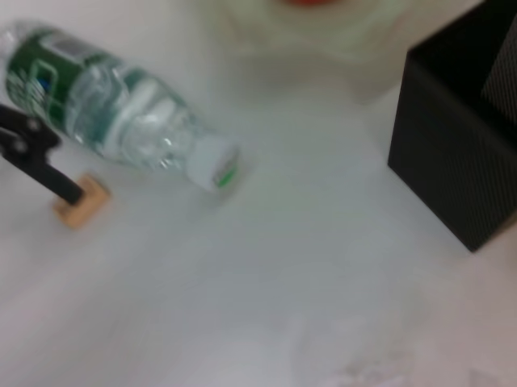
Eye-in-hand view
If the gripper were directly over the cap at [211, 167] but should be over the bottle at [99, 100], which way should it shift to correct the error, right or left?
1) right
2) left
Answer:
2
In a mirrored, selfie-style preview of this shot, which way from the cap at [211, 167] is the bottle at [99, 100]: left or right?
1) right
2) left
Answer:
1
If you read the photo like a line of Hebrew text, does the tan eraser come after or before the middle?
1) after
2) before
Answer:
1
